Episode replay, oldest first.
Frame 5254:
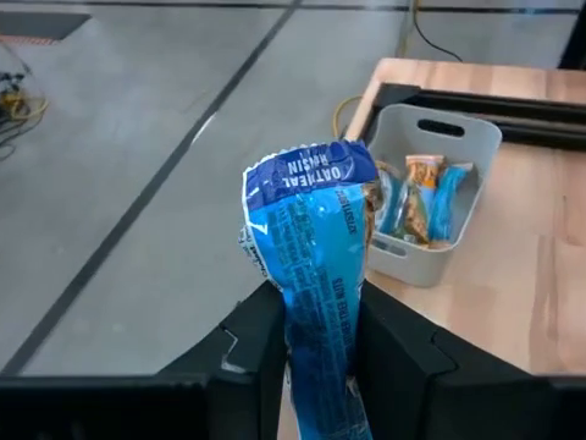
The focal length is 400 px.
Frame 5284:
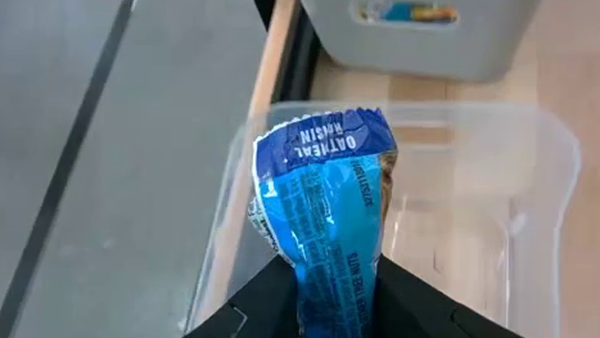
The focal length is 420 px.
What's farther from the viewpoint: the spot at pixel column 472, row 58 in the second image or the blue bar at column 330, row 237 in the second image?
The spot at pixel column 472, row 58 in the second image.

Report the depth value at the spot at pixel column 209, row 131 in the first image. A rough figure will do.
Approx. 2.05 metres.

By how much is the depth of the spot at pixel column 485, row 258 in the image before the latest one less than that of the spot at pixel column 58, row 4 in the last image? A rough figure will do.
1.45 metres.

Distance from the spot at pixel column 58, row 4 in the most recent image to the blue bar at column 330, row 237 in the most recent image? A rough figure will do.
Approx. 2.23 metres.

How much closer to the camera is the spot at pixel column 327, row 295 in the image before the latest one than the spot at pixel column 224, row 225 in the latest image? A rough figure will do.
0.14 metres.

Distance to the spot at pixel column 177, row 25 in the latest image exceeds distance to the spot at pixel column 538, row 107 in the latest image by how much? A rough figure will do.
Approx. 1.37 metres.

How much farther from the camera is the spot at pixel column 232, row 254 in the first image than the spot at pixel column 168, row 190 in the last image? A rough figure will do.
0.22 metres.

